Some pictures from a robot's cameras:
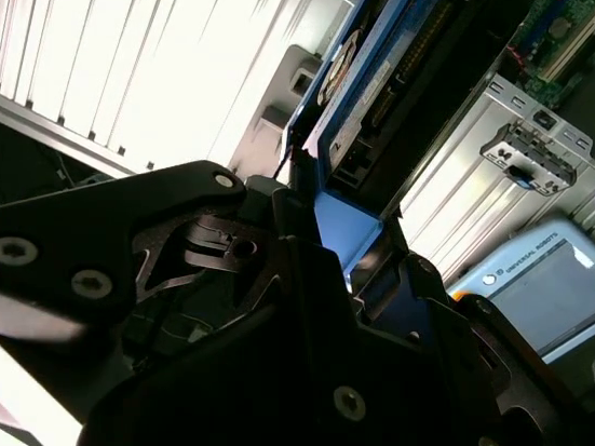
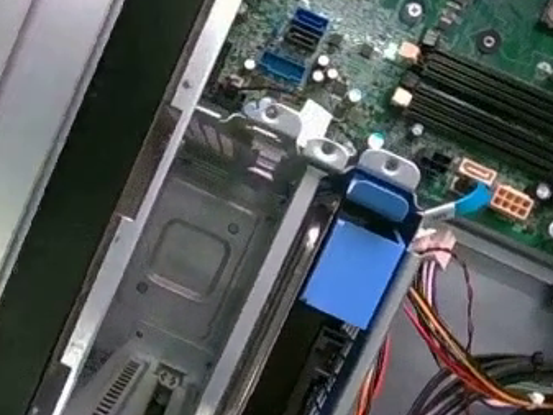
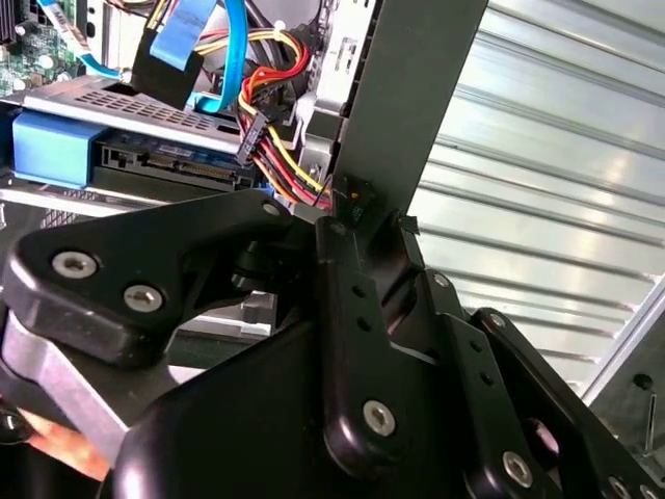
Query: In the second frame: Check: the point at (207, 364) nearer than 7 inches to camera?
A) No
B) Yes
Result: A
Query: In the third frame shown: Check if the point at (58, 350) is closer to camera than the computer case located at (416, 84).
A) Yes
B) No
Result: A
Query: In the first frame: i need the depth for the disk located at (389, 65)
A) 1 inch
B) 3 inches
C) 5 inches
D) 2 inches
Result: C
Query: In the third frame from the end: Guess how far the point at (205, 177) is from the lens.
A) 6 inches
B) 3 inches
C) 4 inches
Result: C
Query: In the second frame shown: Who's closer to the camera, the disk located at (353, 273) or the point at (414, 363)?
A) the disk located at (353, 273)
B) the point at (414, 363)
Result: A
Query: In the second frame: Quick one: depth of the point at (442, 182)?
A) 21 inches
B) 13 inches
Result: B
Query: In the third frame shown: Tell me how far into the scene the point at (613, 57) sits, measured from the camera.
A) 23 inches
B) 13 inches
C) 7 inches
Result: B
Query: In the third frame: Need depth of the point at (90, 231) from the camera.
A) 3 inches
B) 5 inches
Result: A
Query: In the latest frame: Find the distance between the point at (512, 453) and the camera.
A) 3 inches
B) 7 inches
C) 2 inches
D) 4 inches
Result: A
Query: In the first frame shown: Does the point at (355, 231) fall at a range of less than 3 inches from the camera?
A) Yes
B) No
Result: B
